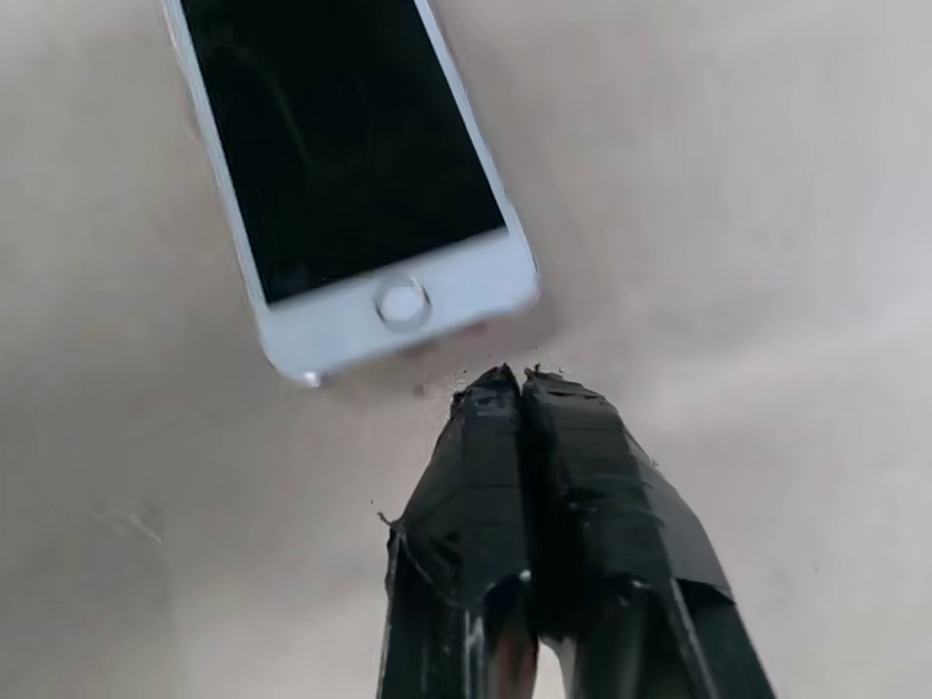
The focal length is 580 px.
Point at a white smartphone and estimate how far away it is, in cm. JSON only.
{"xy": [380, 236], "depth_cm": 12.1}
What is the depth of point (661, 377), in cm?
14.1
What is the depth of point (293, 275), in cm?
12.0
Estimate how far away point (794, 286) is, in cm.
14.8
